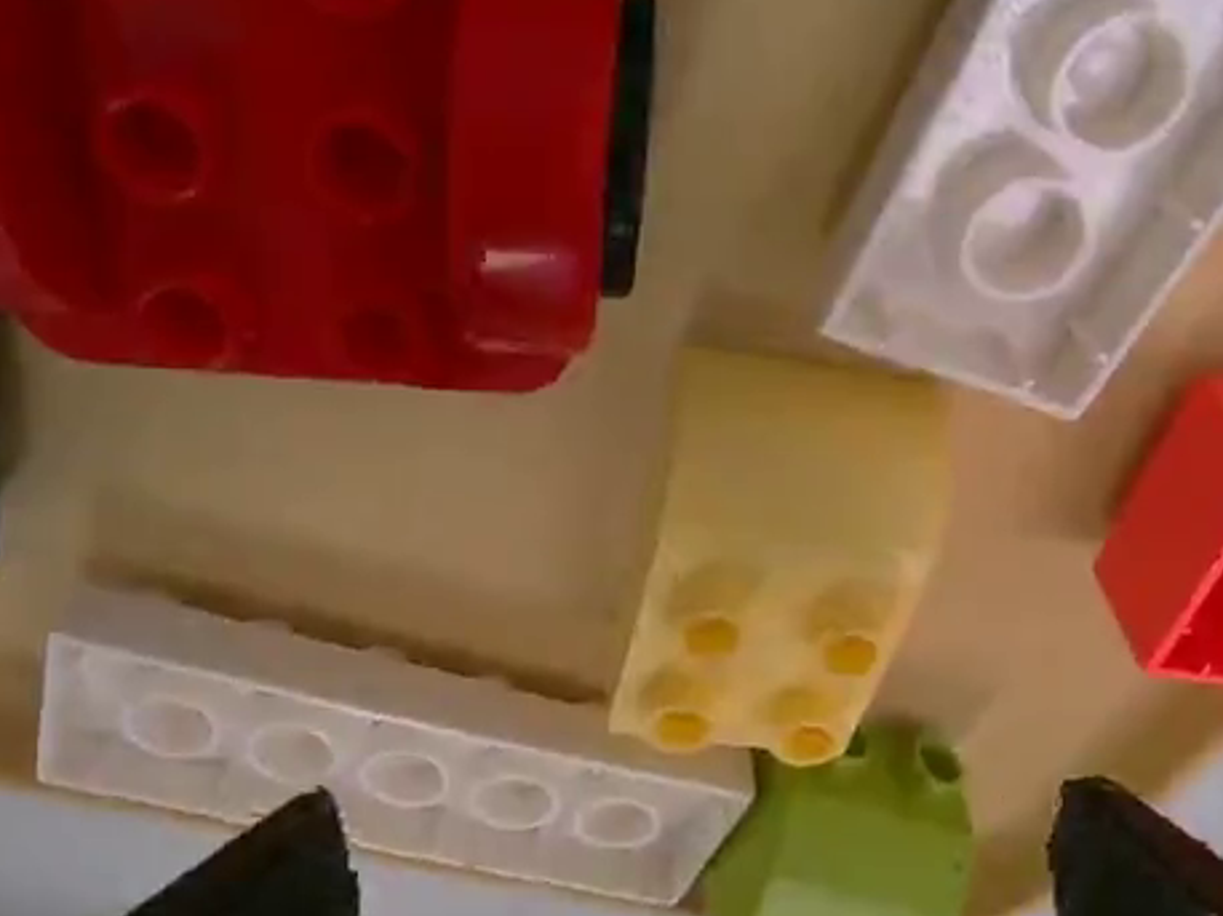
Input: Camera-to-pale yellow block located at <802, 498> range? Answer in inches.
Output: 4.5 inches
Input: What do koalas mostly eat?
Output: Eucalyptus leaves
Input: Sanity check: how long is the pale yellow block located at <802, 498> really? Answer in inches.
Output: 2.0 inches
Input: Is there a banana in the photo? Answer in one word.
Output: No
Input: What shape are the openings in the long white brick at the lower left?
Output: Round or oval
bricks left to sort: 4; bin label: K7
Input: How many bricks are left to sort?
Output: 4 bricks
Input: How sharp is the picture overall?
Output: Slightly blurry
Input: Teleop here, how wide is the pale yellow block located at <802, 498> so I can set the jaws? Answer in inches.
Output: 1.2 inches
